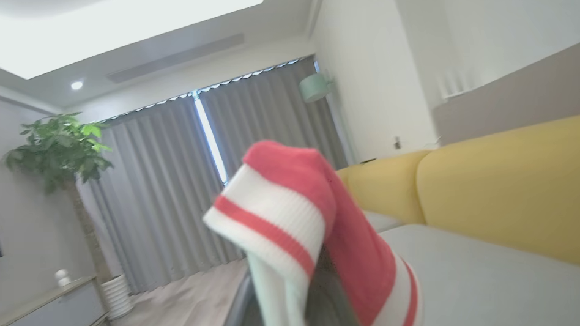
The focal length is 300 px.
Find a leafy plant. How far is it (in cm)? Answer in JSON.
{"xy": [58, 155], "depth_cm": 253.6}
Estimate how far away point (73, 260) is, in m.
2.718
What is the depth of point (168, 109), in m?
3.457
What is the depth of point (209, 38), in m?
3.001
